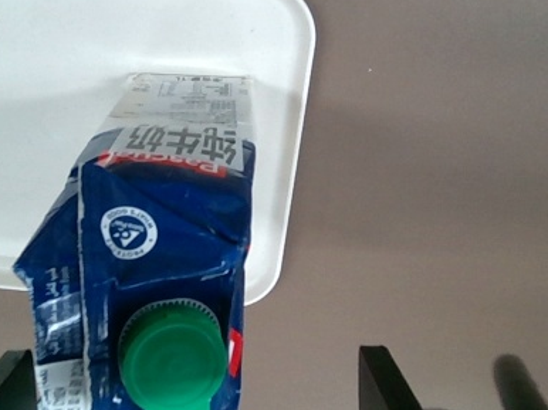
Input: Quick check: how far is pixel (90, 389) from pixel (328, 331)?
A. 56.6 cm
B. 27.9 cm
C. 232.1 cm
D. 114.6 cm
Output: B
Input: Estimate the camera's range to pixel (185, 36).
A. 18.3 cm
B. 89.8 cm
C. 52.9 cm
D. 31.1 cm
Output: D
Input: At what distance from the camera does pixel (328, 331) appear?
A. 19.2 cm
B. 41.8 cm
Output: B
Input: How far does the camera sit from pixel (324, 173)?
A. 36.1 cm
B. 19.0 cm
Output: A
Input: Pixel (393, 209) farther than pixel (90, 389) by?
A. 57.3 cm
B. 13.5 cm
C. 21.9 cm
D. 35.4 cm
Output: C
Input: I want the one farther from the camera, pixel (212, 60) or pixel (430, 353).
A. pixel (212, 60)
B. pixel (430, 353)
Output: B
